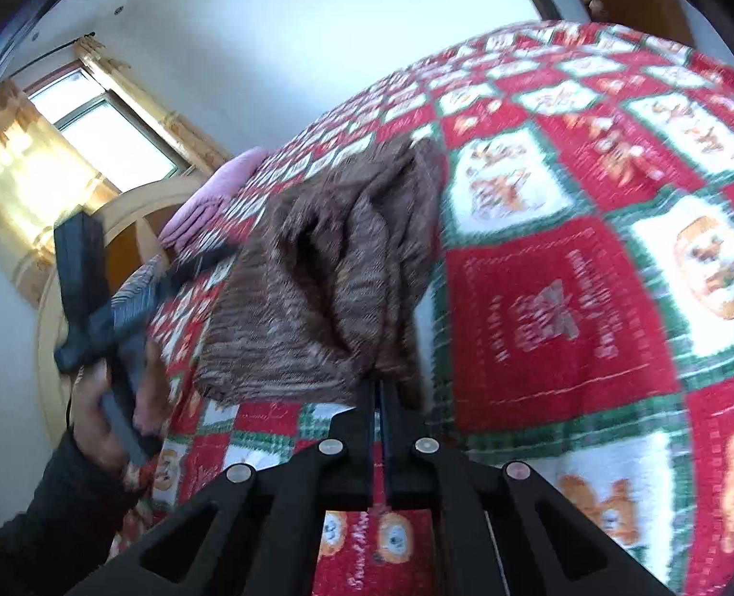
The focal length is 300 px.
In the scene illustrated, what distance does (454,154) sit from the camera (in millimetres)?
247

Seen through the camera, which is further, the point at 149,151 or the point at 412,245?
the point at 149,151

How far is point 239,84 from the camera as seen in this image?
151.4 cm

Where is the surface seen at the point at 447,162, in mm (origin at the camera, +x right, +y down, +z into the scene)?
(72, -124, 242)

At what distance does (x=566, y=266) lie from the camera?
12.0 centimetres

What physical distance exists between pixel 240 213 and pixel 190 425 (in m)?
0.622

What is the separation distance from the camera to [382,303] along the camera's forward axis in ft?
0.495

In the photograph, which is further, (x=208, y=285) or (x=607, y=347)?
(x=208, y=285)

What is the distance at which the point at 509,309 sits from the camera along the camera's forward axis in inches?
5.02

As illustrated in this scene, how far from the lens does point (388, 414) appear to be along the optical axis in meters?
0.096

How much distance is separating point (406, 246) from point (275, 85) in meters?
2.075

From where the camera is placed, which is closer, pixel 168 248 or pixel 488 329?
pixel 488 329

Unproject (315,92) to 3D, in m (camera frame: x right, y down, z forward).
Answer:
(-0.346, -1.382, 1.613)

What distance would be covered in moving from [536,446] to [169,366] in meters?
0.511

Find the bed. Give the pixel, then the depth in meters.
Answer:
(561, 316), 0.109 meters

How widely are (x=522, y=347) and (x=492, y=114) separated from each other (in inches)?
10.86

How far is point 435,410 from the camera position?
12.0 cm

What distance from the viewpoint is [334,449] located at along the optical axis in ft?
0.251
